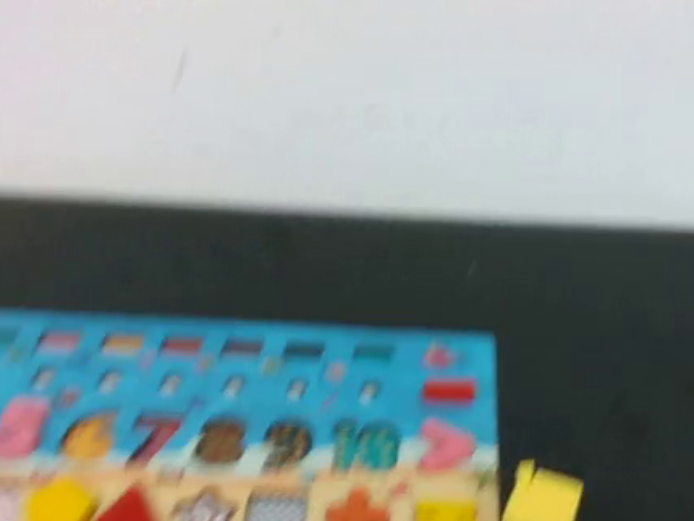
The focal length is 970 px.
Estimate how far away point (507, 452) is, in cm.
56.4
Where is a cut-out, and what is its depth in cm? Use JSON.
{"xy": [275, 513], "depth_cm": 52.2}
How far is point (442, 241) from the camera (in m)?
0.71
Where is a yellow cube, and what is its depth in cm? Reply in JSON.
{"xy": [541, 510], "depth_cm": 49.8}
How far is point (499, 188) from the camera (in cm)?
75.0
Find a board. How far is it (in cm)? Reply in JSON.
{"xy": [123, 444], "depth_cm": 54.8}
